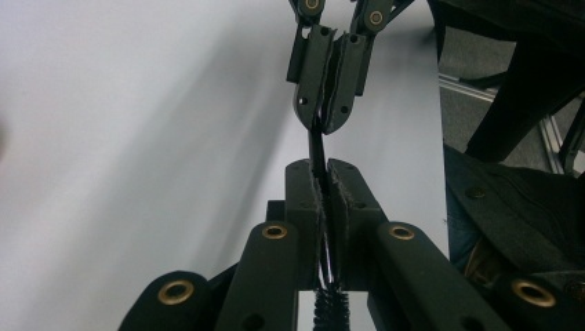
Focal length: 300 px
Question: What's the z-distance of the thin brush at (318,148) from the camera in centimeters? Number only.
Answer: 11.0

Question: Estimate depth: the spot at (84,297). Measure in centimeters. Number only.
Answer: 14.5

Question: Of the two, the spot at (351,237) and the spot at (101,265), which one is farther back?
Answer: spot at (101,265)

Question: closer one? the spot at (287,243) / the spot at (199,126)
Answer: spot at (287,243)

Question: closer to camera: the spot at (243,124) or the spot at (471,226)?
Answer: spot at (243,124)

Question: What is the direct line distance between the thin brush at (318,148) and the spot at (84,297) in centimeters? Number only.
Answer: 13.6

